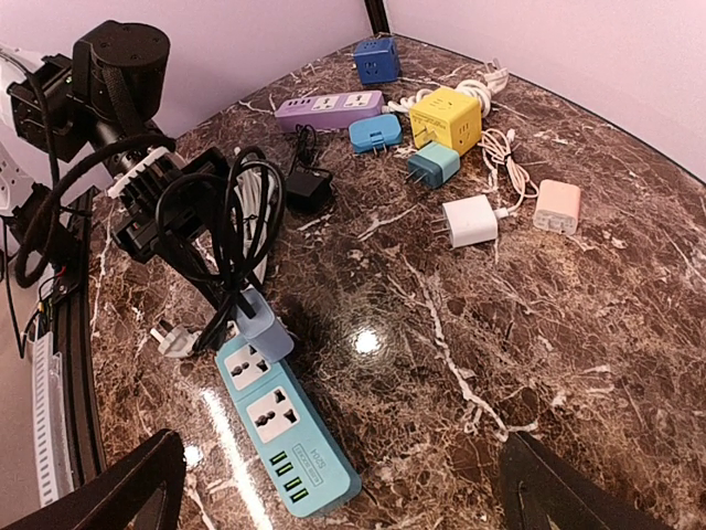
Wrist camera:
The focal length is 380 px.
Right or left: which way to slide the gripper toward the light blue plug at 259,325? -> left
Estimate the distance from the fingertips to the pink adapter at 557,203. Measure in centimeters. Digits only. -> 30.6
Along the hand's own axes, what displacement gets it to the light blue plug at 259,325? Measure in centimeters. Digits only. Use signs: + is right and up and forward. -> -5.9, -6.0, 15.2
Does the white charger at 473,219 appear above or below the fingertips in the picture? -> above
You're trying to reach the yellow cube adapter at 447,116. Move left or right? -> right
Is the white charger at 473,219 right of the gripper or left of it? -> right
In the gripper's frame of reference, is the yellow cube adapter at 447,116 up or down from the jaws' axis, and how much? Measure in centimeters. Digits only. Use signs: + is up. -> 7.1
